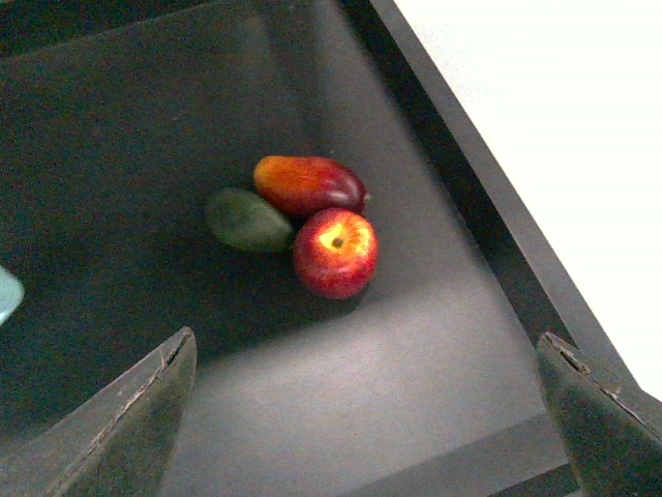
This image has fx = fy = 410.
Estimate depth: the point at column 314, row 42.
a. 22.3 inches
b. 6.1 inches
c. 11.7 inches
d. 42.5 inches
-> a.
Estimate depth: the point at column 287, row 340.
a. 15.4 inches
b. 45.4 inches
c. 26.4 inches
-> a.
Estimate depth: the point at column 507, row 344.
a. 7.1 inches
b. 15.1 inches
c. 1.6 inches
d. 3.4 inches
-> b.
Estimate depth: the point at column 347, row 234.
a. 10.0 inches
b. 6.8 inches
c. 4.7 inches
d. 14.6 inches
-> d.
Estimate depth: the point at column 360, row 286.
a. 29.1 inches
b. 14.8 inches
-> b.
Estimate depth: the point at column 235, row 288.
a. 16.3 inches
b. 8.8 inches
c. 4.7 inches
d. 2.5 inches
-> a.
